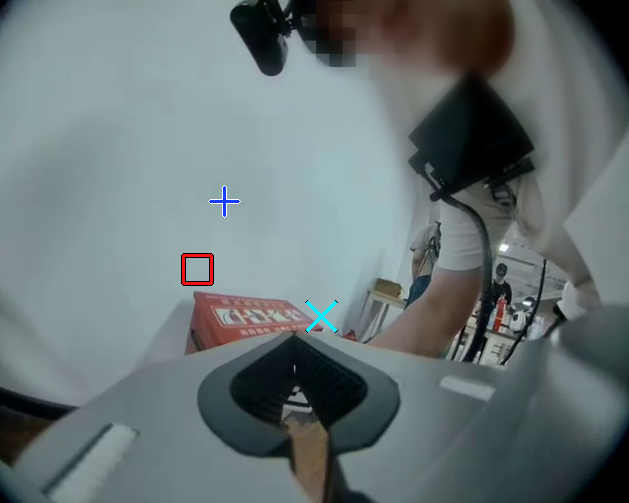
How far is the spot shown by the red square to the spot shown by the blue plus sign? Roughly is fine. 19 cm
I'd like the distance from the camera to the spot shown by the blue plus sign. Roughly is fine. 39 cm
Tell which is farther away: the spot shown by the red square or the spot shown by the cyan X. the spot shown by the cyan X
